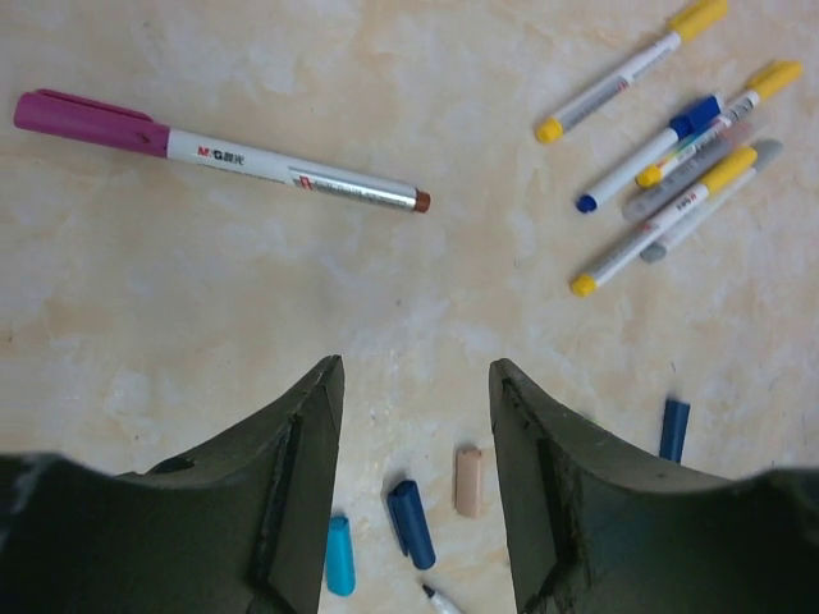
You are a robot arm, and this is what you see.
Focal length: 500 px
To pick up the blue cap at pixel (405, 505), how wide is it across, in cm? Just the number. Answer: 1.4
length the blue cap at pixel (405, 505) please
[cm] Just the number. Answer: 4.2
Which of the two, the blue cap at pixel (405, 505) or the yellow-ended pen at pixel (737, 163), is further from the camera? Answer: yellow-ended pen
